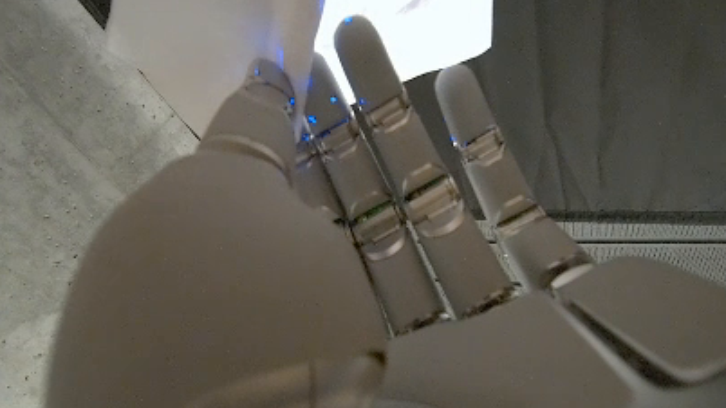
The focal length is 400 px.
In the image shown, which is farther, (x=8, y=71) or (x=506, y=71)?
(x=8, y=71)

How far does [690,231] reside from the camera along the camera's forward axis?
2.345 ft

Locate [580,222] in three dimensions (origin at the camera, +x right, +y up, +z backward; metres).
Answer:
(0.440, -0.037, -0.799)

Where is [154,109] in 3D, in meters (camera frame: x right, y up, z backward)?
(-0.558, 0.230, -1.110)

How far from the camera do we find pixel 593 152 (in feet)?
2.228

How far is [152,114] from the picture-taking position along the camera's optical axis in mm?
1105

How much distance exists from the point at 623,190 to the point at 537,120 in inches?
8.02

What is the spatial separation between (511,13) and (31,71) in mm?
976

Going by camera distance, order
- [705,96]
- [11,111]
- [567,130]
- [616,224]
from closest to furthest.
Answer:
[705,96], [567,130], [616,224], [11,111]

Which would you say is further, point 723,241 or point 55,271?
point 55,271

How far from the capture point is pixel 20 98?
2.895 ft

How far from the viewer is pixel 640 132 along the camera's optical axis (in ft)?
2.041

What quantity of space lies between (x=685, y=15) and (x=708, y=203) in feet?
1.050

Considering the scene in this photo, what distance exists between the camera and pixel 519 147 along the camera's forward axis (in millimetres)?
732

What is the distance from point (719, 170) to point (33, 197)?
128.8 centimetres

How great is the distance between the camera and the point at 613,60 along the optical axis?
567 mm

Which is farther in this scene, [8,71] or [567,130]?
[8,71]

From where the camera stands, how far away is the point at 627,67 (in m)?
0.565

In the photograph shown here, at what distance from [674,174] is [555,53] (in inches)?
11.08

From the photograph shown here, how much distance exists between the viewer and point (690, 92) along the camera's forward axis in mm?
555

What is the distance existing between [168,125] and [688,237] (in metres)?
1.239

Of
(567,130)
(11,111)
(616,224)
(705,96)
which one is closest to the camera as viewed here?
(705,96)

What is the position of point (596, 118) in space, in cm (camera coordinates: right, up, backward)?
(36.9, 12.3, -63.3)
